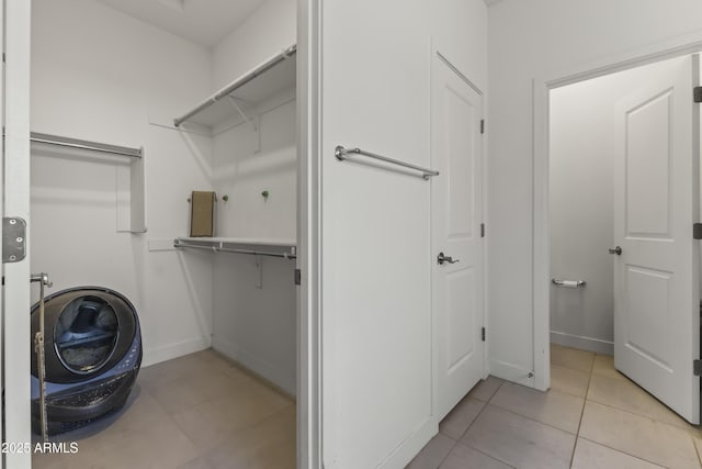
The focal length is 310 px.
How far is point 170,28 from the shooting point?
2.65 metres

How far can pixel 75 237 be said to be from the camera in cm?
227

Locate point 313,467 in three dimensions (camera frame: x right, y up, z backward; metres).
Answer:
(-0.13, -0.81, -1.09)

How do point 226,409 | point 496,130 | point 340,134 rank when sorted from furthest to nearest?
point 496,130 → point 226,409 → point 340,134

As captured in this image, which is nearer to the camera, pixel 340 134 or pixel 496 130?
pixel 340 134

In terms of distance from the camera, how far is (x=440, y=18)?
175 centimetres

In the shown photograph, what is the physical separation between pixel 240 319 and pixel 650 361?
9.63 feet

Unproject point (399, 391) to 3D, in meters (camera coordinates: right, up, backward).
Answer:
(0.23, -0.72, -1.44)

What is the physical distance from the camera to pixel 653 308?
2031 mm

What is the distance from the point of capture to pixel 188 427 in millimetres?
1758

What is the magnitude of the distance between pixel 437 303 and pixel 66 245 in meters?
2.58

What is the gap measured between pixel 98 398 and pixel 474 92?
9.78ft

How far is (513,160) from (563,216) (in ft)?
3.78

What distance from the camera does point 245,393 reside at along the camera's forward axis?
213cm

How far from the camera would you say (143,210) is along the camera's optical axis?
2.42 metres

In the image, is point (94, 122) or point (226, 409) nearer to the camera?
point (226, 409)

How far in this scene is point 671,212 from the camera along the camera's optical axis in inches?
74.3

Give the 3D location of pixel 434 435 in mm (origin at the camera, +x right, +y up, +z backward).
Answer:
(447, -1069, -1664)

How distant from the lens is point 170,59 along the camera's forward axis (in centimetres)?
271

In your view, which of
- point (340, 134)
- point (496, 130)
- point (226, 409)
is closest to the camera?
point (340, 134)

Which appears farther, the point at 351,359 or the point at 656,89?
the point at 656,89

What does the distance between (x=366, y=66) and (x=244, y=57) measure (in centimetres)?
181

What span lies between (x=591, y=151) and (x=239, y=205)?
3.15m
